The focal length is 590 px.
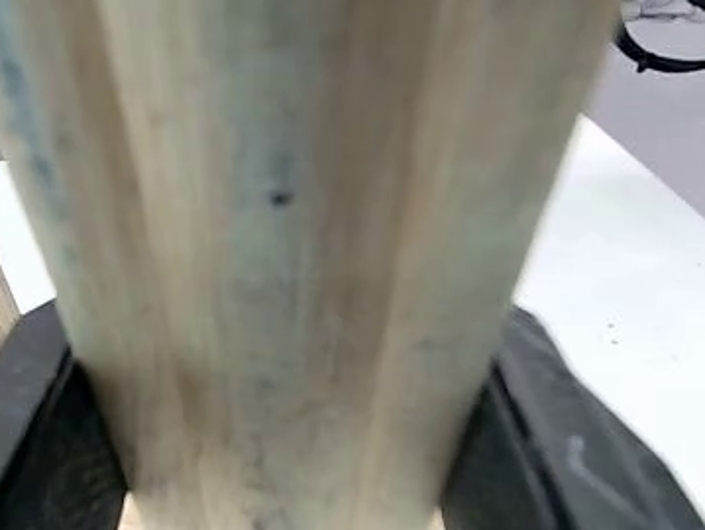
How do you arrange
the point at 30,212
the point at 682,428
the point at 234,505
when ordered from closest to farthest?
the point at 30,212 → the point at 234,505 → the point at 682,428

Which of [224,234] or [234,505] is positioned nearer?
[224,234]

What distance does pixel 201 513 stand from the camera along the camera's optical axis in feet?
0.26

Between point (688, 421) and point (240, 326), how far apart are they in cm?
24.0

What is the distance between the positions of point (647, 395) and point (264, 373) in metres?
0.24

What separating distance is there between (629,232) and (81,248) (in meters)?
0.35

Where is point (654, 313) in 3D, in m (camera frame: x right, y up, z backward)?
(0.138, -0.021, -0.304)

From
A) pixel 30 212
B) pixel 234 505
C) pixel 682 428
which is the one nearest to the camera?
pixel 30 212

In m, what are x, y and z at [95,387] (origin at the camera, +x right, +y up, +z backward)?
(-0.030, -0.014, -0.067)

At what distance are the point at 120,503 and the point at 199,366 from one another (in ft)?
0.10

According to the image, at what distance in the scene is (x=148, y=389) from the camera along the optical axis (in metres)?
0.07

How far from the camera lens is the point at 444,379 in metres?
0.07

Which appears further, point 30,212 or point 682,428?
point 682,428

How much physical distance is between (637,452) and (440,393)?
19 millimetres

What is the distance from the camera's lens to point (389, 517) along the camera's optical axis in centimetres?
8.1

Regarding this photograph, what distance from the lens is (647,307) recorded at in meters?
0.31

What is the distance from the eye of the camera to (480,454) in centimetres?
7.0

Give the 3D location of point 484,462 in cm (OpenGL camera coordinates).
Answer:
(1.4, -2.1, -6.9)

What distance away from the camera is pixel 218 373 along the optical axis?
63mm

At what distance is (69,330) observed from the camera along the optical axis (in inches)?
2.44

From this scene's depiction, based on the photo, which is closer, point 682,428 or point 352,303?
point 352,303

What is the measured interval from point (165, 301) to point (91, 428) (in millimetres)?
22

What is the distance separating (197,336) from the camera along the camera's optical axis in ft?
0.20
